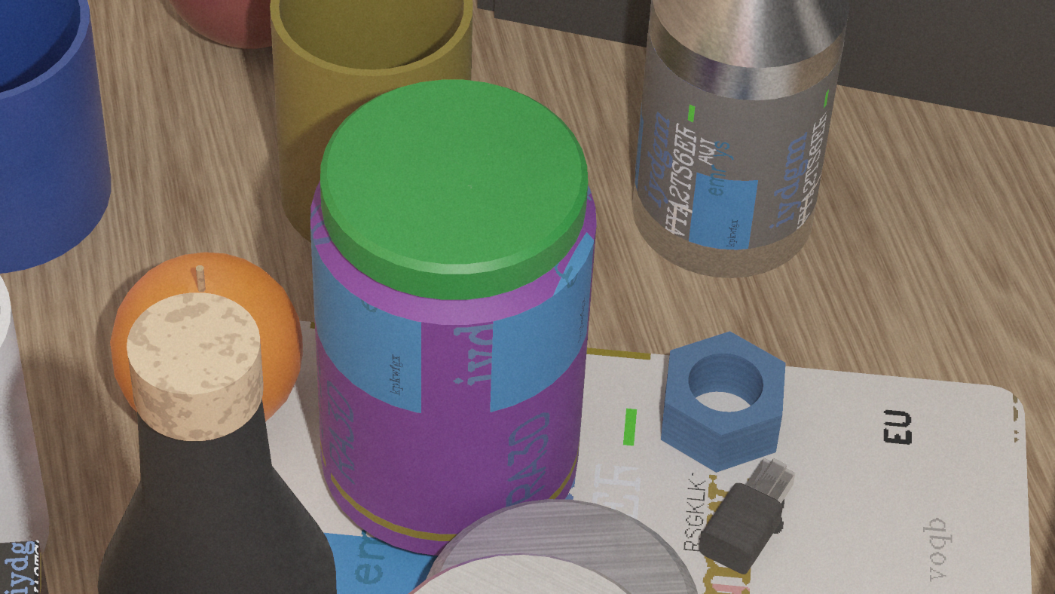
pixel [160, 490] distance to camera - 61.2 cm
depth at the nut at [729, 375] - 87.5 cm
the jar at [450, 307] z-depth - 74.1 cm
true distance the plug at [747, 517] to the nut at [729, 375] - 6.1 cm
